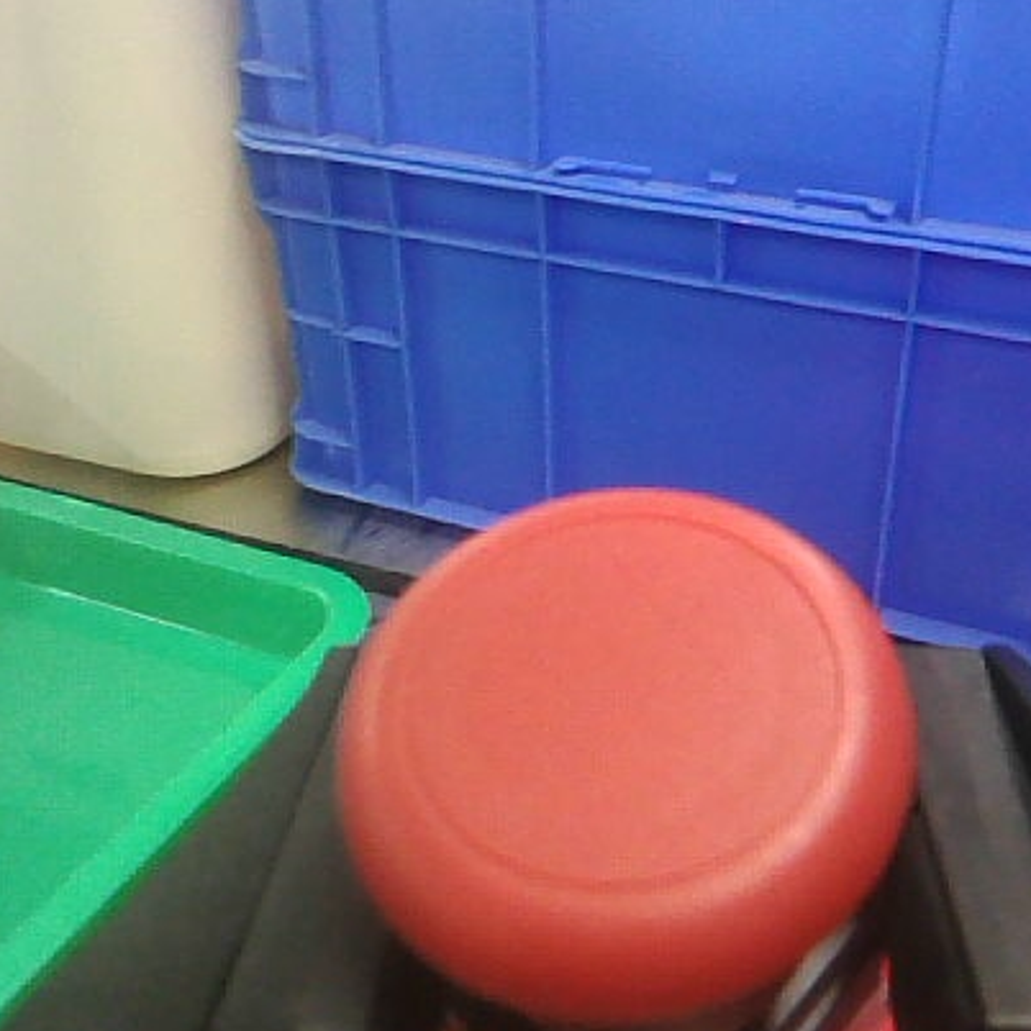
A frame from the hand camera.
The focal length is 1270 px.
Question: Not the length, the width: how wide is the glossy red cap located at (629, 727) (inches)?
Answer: 1.5 inches

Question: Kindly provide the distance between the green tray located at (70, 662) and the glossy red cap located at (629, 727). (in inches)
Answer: 17.7 inches

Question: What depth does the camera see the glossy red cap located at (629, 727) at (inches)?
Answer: 3.4 inches

